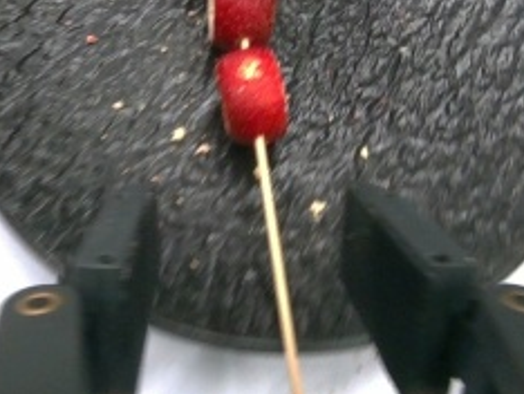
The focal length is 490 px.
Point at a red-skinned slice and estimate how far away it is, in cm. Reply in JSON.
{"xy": [249, 81], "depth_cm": 14.1}
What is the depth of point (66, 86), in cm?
16.1
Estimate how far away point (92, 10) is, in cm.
17.4
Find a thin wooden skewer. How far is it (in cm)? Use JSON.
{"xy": [283, 301], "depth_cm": 12.6}
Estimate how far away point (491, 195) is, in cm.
14.8
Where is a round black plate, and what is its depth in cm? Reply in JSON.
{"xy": [422, 41], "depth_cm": 17.8}
